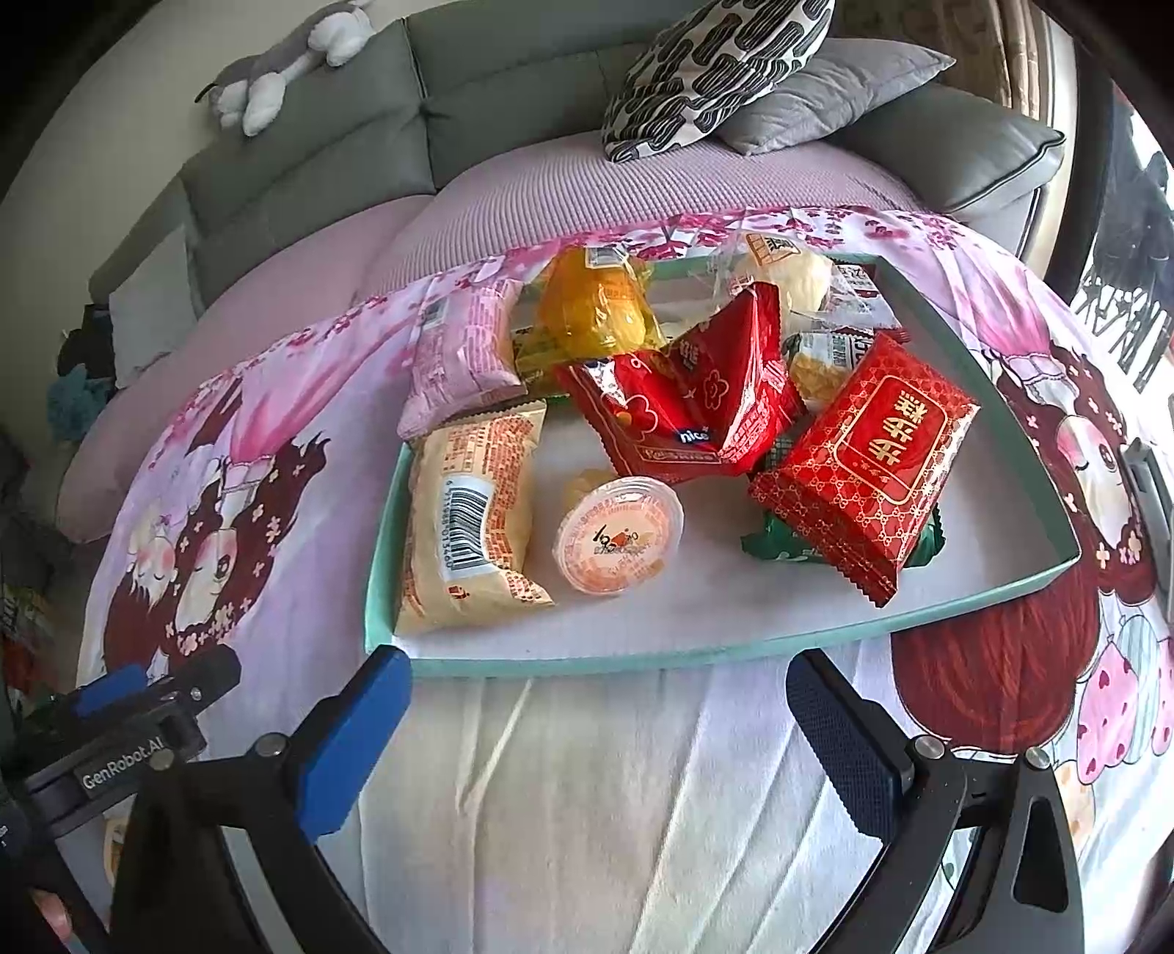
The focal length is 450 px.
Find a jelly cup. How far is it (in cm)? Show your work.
Position in the image: (621, 531)
Opposite edges: (558, 569), (679, 502)
Size in pixels = √((679 - 558)² + (569 - 502)²) = 138 px
Actual size ≈ 4.8 cm
Distance = focal length · actual size / size in pixels = 450 · 4.8 / 138 = 15.7 cm
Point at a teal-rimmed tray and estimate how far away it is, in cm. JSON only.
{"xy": [608, 664], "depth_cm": 15.3}
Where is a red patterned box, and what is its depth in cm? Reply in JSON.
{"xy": [866, 456], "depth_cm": 13.6}
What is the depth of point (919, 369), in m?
0.152
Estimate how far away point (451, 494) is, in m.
0.158
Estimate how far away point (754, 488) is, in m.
0.146
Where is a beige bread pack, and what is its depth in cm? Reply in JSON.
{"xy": [469, 514], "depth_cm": 15.7}
